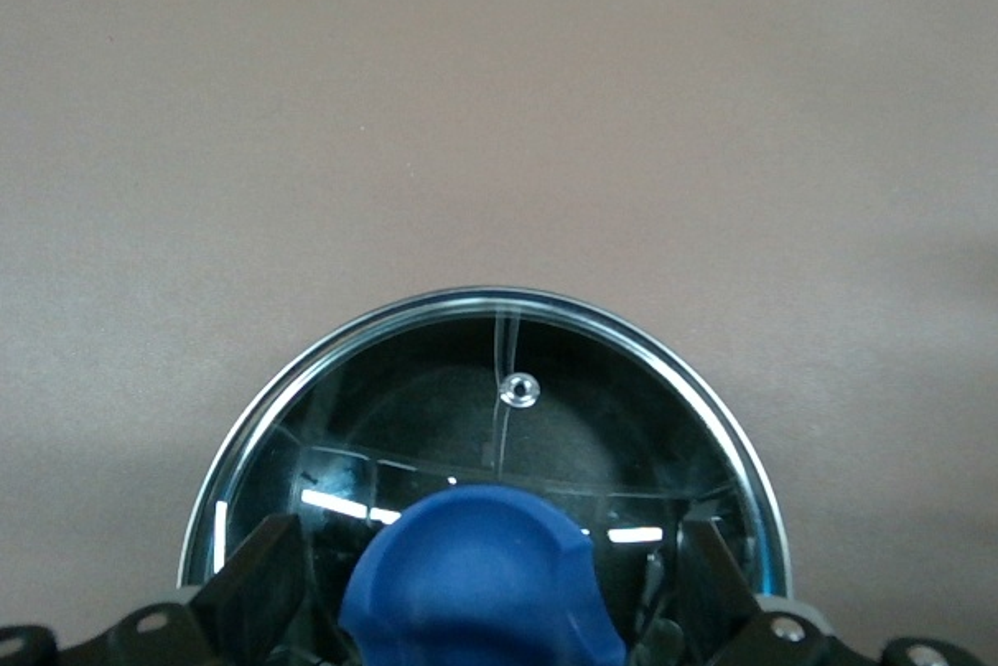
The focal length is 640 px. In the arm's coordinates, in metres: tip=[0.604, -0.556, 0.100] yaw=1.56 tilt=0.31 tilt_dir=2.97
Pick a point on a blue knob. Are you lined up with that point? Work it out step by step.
Blue knob: at (473, 605)
Where the gripper would land: (492, 556)
Offset right in the picture ≈ -0.003 m
Offset up in the picture ≈ -0.005 m
Picture right, in the arm's axes = (cos(yaw), sin(yaw)) = (cos(1.56), sin(1.56)) = (0.011, 1.000)
Picture up, in the arm's axes = (-sin(yaw), cos(yaw)) = (-1.000, 0.011)
Move = offset right * picture right + offset up * picture up = -0.003 * (0.011, 1.000) + (-0.005) * (-1.000, 0.011) = (0.005, -0.003) m
Target = tip + move = (0.604, -0.556) + (0.005, -0.003) = (0.609, -0.559) m
Distance to move = sqrt(0.005^2 + (-0.003)^2) = 0.006 m
Lined up (within 0.02 m)? 0.006 < 0.02, so yes
